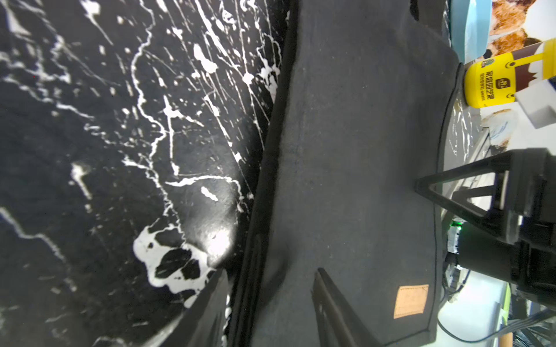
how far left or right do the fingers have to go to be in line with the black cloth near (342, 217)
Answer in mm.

Right: 49 millimeters.

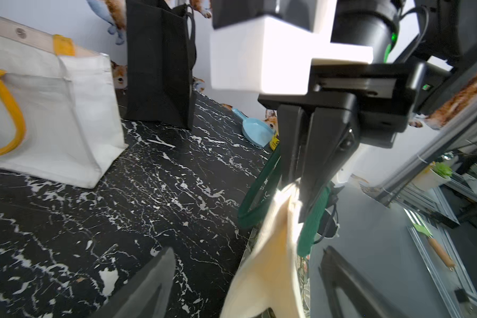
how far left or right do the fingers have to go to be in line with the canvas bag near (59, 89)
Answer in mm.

Left: 289 millimeters.

